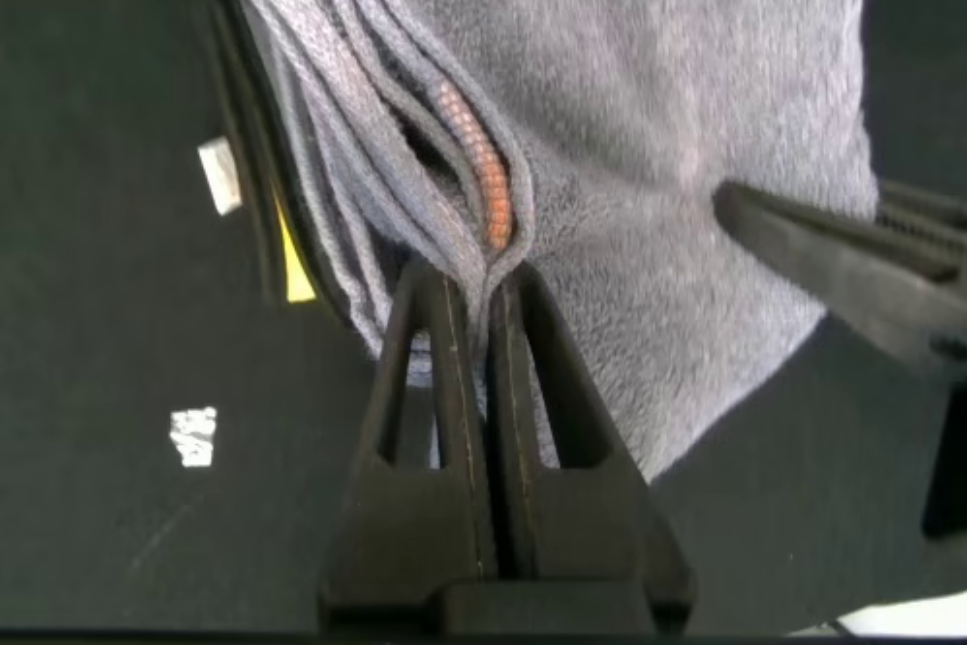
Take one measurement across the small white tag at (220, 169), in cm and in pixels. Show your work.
Physical size ≈ 2.6 cm
Opposite edges: (211, 140), (232, 208)
Size in pixels = √((232 - 211)² + (208 - 140)²) = 71 px
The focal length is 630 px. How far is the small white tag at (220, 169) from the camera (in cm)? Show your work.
Distance = focal length × physical size / size in pixels = 630 × 2.6 / 71 = 23.1 cm
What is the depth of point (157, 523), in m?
0.271
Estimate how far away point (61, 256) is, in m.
0.231
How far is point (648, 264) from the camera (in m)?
0.159
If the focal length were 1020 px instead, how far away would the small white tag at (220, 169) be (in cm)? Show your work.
Distance = focal length × physical size / size in pixels = 1020 × 2.6 / 71 = 37.4 cm
